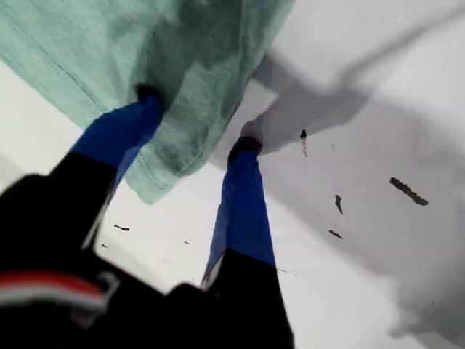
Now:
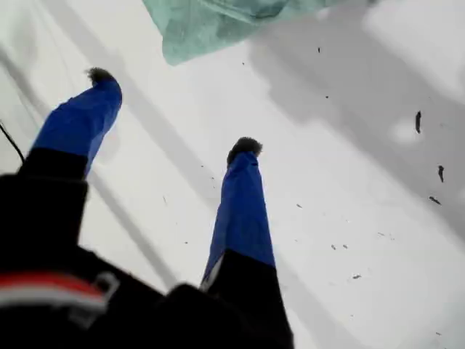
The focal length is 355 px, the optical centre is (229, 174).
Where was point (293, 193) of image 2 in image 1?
[168, 227]
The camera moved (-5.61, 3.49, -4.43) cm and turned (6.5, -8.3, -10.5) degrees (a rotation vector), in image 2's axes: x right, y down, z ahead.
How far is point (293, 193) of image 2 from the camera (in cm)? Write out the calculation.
In image 1: (168, 227)
Lens distortion: small
Corrected for the turn = (168, 227) rotated by (-6.5, 8.3, 10.5) degrees = (207, 260)
Shift in x = 207 - 293 = -86 px
Pixels from centre = 207 - 229 = -22 px
Depth = (focal length * move right - pixels from centre * move ahead) / shift = (355 * (-5.61) - (-22) * (-4.43)) / (-86) = (-1991.55 - 97.46) / (-86) = -2089.01 / (-86) = 24.3 cm
